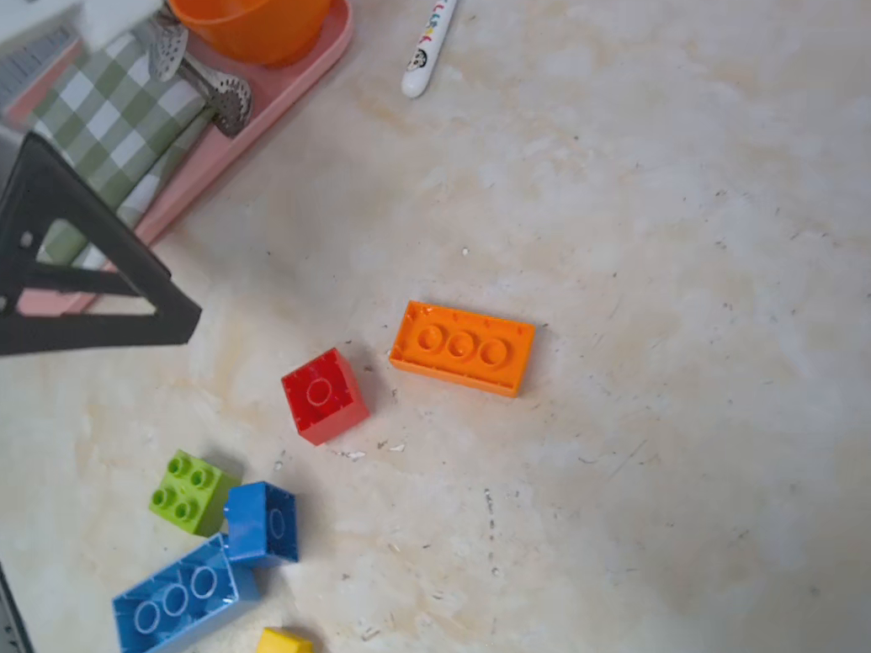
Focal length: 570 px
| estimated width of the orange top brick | 3.4 centimetres |
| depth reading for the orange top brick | 27.0 centimetres |
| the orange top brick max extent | 6.4 centimetres |
